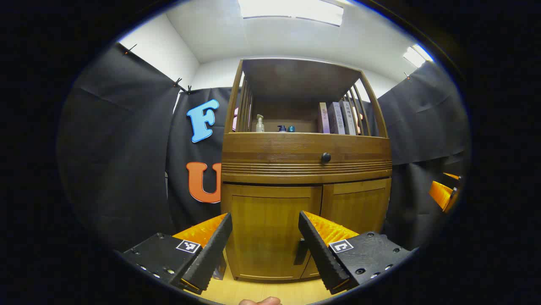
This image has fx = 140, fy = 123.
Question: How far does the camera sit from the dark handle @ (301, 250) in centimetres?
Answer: 29.5 cm.

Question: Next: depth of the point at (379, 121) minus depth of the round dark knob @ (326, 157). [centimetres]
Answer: 5.1 cm.

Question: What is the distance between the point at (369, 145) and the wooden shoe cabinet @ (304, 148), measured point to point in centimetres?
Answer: 21.2 cm.

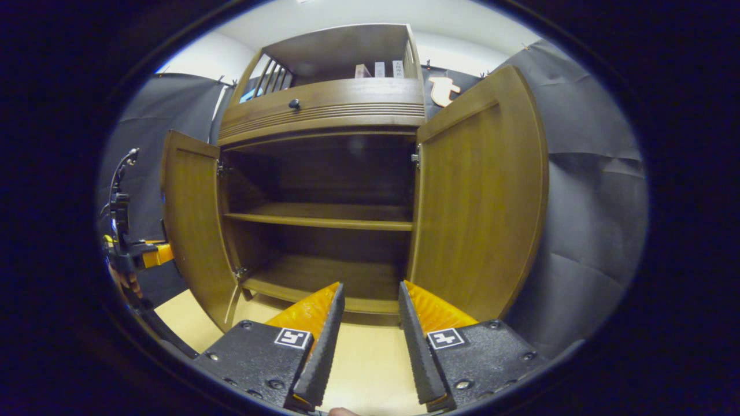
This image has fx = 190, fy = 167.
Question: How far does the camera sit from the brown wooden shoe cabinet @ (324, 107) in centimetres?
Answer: 26.2 cm.

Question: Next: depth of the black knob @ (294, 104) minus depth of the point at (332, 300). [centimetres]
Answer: 13.4 cm.

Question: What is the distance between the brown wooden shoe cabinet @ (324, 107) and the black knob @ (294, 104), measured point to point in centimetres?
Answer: 5.4 cm.

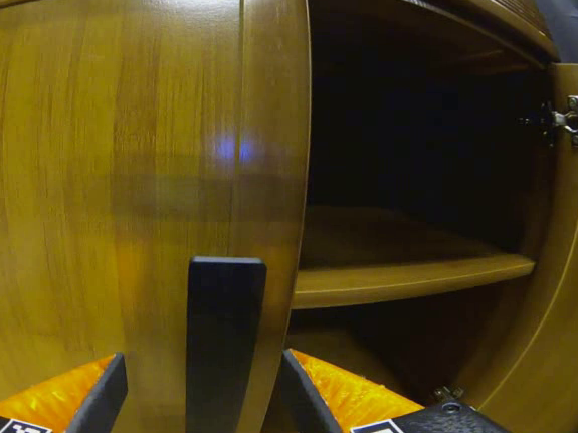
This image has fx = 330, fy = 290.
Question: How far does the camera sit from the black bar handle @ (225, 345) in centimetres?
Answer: 13.8 cm.

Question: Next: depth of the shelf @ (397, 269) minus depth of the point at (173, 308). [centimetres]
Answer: 5.3 cm.

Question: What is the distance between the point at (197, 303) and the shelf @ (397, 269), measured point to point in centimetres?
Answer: 13.3 cm.

